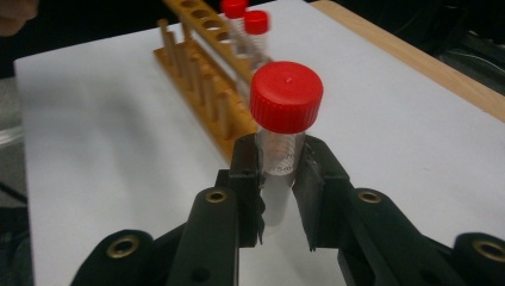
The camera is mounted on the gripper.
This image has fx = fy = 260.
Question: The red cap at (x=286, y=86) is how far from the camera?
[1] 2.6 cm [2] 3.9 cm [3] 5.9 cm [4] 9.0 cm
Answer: 3

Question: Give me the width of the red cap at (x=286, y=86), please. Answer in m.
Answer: 0.016 m.

